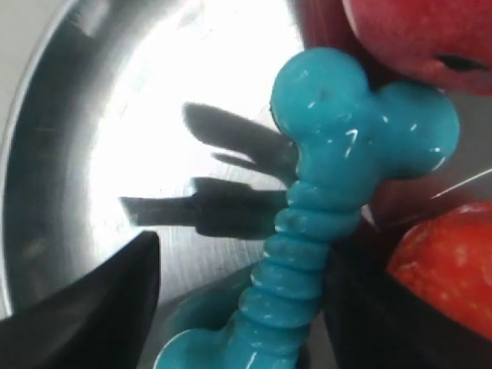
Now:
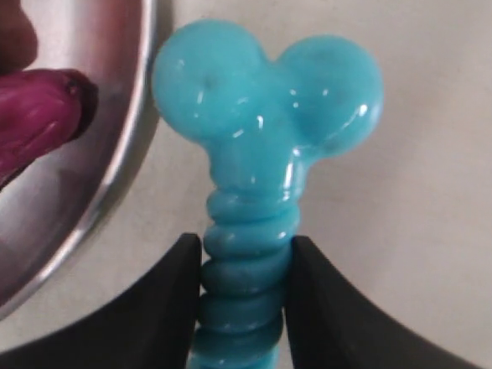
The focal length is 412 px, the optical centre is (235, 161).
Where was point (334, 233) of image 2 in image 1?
out of view
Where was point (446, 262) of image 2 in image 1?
out of view
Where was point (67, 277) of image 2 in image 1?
out of view
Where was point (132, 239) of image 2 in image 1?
out of view
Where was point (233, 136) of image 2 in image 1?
moved
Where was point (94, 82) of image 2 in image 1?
out of view
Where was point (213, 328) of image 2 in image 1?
moved
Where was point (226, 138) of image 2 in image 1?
moved
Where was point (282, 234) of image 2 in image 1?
moved
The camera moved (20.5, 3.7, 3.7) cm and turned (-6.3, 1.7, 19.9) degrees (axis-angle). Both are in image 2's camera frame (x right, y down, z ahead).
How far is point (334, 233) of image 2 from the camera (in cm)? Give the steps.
Same point in image 1: out of view, so can't triangulate
Depth: about 14.5 cm
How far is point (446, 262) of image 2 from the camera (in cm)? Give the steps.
Same point in image 1: out of view, so can't triangulate
Depth: about 15.0 cm
